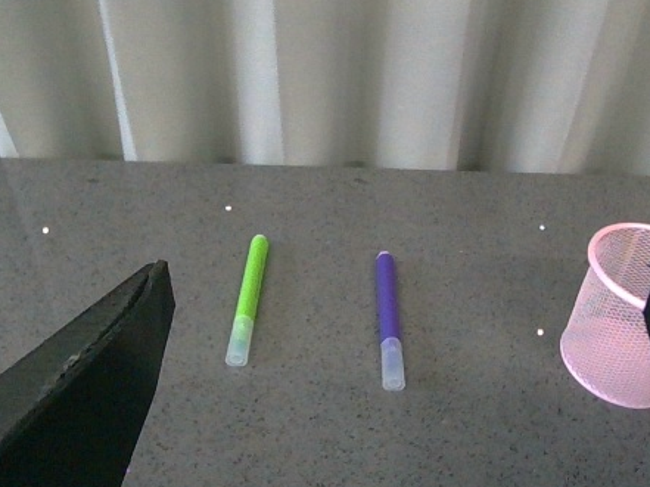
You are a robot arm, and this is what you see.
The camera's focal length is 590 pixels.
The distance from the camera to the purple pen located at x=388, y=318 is 46 cm.
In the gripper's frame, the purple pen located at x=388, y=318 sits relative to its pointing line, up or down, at 26 cm down.
